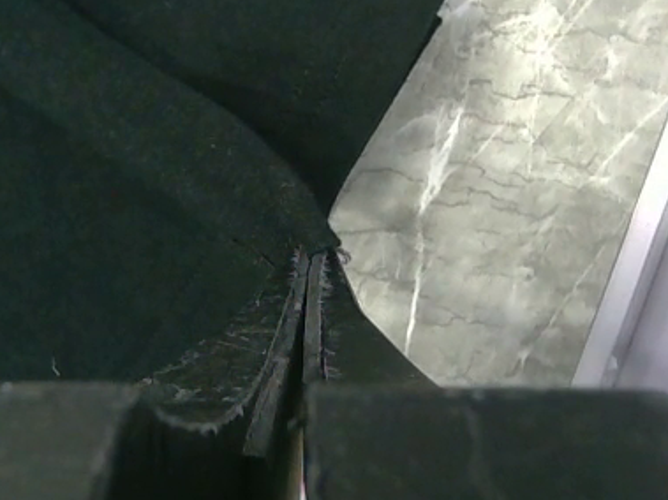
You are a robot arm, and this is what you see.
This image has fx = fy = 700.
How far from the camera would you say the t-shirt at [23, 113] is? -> approx. 0.192 m
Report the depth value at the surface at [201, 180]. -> approx. 0.185 m
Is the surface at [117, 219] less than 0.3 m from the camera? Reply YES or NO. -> YES
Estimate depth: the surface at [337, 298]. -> approx. 0.115 m
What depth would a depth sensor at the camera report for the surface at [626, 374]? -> approx. 0.216 m
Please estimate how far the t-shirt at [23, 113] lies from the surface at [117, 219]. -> approx. 0.040 m
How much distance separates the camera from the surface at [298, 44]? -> approx. 0.188 m
